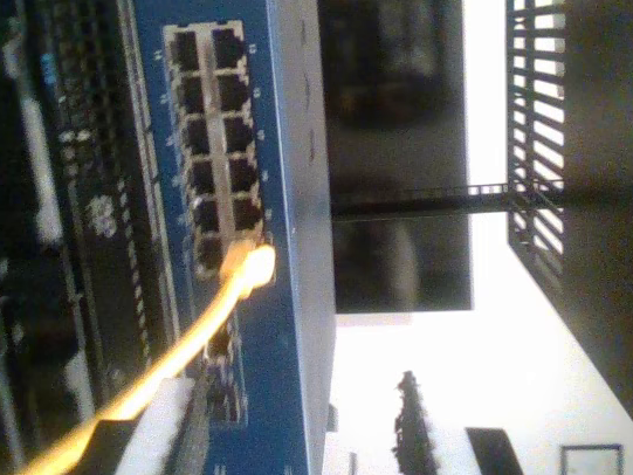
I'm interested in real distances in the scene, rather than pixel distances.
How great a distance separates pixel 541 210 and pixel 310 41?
0.23 m

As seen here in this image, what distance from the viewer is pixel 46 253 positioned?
9.72 inches

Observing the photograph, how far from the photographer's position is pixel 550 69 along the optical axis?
0.48m

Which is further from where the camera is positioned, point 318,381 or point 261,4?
point 318,381

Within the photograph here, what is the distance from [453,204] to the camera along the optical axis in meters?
0.92

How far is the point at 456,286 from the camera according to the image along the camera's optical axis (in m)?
2.41

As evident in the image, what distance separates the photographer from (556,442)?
2811 mm

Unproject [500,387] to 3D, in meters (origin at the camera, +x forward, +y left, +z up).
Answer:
(2.803, -0.717, -0.588)

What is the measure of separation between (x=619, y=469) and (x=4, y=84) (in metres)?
3.00

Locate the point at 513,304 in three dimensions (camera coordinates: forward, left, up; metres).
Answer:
(2.746, -0.753, -0.258)

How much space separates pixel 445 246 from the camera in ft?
7.77

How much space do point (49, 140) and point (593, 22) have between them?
0.29 metres

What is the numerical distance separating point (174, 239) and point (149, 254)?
0.040 feet

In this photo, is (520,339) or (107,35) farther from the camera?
(520,339)

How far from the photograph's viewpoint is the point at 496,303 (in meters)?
2.74

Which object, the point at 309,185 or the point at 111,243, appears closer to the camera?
the point at 111,243

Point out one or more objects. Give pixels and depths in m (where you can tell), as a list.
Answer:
- blue switch (291, 136): 0.271 m
- cable (163, 374)

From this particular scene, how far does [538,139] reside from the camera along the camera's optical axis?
0.52 m
